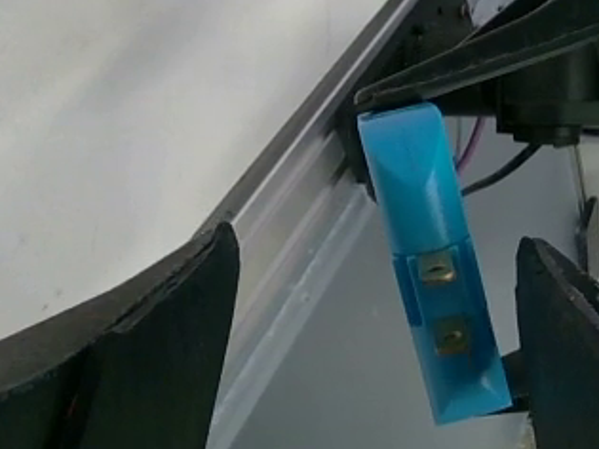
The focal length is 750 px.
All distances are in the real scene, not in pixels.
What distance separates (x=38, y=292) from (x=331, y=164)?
0.661 feet

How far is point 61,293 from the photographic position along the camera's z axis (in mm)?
310

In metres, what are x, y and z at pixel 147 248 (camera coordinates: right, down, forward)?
(-0.066, 0.010, 0.344)

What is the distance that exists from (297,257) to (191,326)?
0.312 meters

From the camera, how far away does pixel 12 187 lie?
28.8 cm

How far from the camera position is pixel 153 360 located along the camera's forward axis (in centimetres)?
10.6

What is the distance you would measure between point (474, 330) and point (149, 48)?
23.6cm

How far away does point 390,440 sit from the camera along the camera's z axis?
546mm

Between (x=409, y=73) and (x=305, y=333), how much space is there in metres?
0.306

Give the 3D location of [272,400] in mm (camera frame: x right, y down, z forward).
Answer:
(-13, 97, 429)

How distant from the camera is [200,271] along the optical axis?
0.126m

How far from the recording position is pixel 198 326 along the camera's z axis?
127 mm

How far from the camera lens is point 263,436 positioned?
0.424m

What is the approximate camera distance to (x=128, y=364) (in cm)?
9.7

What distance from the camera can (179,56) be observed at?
1.139 feet

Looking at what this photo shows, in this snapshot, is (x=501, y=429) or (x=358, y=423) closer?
(x=358, y=423)

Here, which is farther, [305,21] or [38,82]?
[305,21]

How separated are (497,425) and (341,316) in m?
0.337

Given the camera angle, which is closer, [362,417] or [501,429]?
[362,417]

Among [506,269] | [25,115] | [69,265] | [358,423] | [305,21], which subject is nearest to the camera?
[25,115]

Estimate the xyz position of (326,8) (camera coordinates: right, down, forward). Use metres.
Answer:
(0.016, -0.128, 0.436)

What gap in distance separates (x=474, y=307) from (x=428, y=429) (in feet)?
1.605

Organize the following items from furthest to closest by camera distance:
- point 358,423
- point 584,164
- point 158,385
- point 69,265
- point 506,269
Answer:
point 584,164, point 506,269, point 358,423, point 69,265, point 158,385
